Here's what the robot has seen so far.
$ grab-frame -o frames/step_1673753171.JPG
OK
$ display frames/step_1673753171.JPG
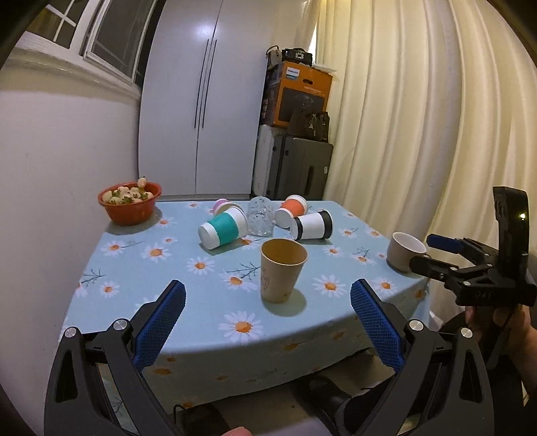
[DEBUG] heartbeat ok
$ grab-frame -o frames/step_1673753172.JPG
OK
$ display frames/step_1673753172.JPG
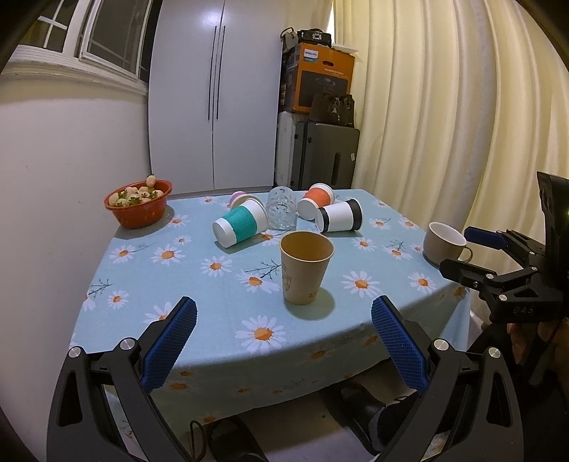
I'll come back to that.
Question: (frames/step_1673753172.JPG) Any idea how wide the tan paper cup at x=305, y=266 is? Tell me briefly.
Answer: 5.7cm

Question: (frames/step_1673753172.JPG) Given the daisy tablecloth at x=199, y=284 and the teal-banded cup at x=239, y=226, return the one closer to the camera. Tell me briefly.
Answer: the daisy tablecloth

